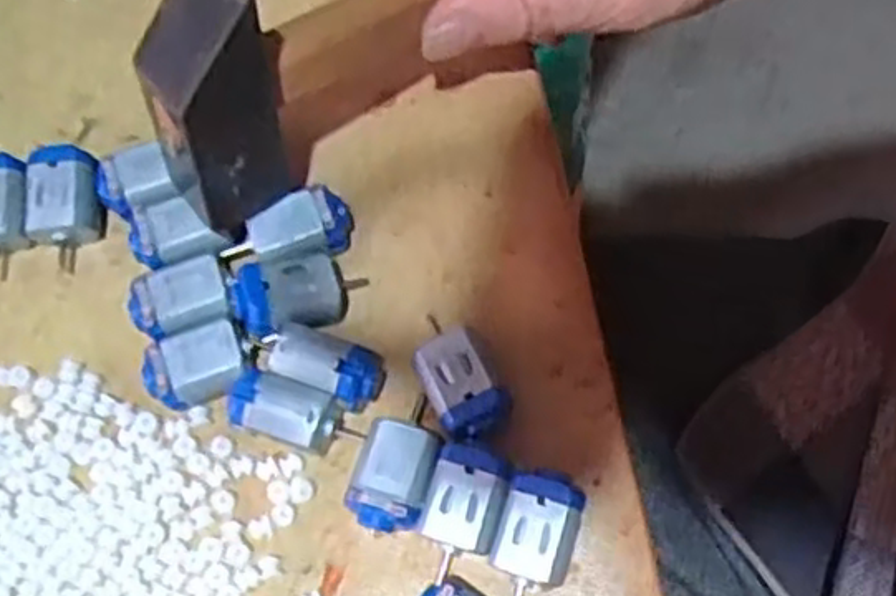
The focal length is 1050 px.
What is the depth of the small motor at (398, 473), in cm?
27.1
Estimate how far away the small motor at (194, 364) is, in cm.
28.3
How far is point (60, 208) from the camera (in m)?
0.293
